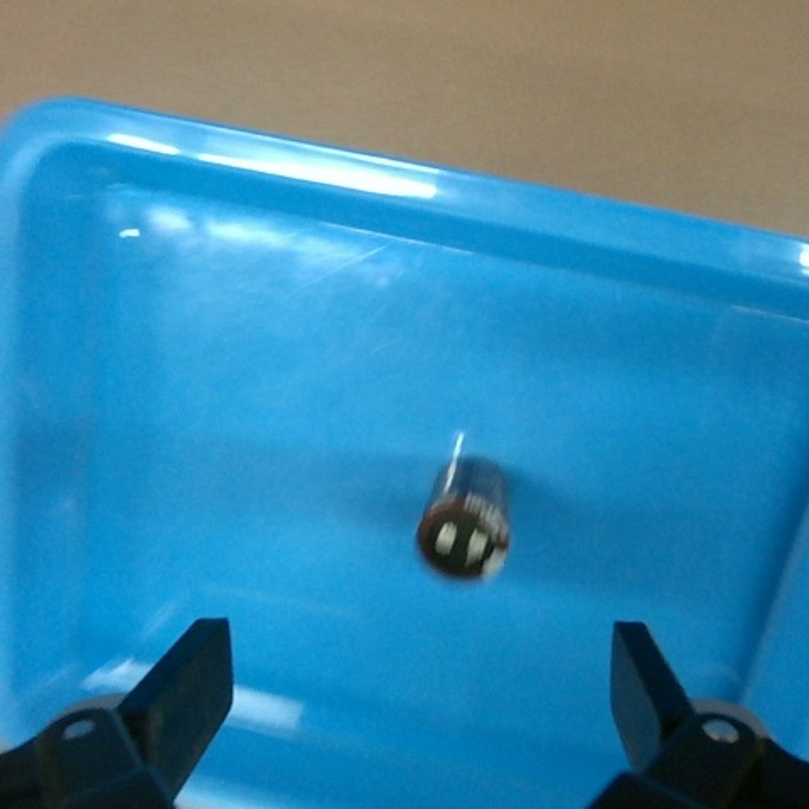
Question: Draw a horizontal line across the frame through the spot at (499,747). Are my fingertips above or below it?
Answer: The fingertips appear above the spot at (499,747) in the frame.

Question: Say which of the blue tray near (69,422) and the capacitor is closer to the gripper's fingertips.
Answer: The hand is nearer to either the blue tray or the capacitor, and that one is the capacitor.

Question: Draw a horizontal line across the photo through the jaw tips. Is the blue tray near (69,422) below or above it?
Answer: The blue tray near (69,422) appears above the jaw tips in the photo.

